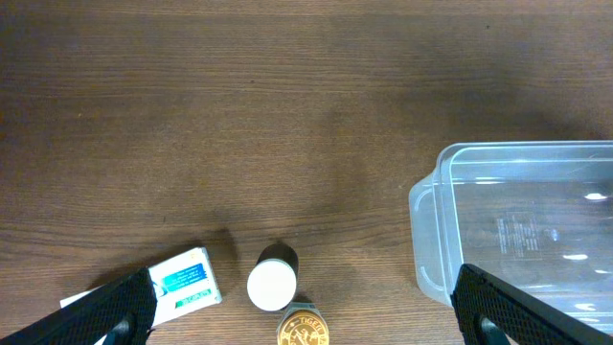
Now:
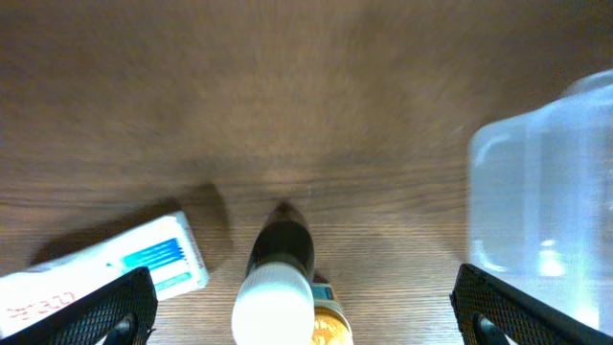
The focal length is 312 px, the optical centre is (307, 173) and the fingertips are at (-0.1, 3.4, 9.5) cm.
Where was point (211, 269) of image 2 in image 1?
[223, 294]
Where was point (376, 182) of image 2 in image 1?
[344, 225]
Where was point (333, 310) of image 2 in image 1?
[315, 312]
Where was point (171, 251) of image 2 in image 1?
[198, 273]
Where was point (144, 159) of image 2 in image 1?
[179, 212]
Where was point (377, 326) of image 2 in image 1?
[352, 339]
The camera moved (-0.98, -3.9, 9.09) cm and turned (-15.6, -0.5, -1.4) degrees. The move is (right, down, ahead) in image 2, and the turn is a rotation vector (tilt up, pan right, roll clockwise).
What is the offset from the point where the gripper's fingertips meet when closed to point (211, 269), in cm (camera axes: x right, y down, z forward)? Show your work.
Same point in image 1: (223, 294)
Lens distortion: small
Corrected for the turn = (223, 294) rotated by (15.6, 0.5, 1.4) degrees = (229, 202)
Shift in y = 202 - 269 = -67 px
Pixels from centre = 202 - 173 = 29 px
Depth = (focal length * move down - pixels from centre * move ahead) / shift = (312 * (-3.9) - 29 * 9.09) / (-67) = (-1216.8 - 263.61) / (-67) = -1480.41 / (-67) = 22.1 cm
Right of the camera = (x - centre x) * depth / focal length = (211 - 307) * 22.1 / 312 = -6.8 cm
Down from the camera = (y - centre y) * depth / focal length = (269 - 173) * 22.1 / 312 = 6.8 cm
From the fingertips = (right, down, depth) - fingertips = (-6.8, 6.8, 22.1) - (-0.1, 3.4, 9.5) = (-6.7, 3.4, 12.6) cm
Between the fingers? no
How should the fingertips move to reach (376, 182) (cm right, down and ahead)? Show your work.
Same point in image 1: (344, 225)
Lens distortion: small
Corrected for the turn = (344, 225) rotated by (15.6, 0.5, 1.4) degrees = (346, 140)
Shift in y = 140 - 182 = -42 px
Pixels from centre = 140 - 173 = -33 px
Depth = (focal length * move down - pixels from centre * move ahead) / shift = (312 * (-3.9) - (-33) * 9.09) / (-42) = (-1216.8 - (-299.97)) / (-42) = -916.83 / (-42) = 21.8 cm
Right of the camera = (x - centre x) * depth / focal length = (376 - 307) * 21.8 / 312 = 4.8 cm
Down from the camera = (y - centre y) * depth / focal length = (182 - 173) * 21.8 / 312 = 0.6 cm
From the fingertips = (right, down, depth) - fingertips = (4.8, 0.6, 21.8) - (-0.1, 3.4, 9.5) = (4.9, -2.8, 12.3) cm
Between the fingers? no
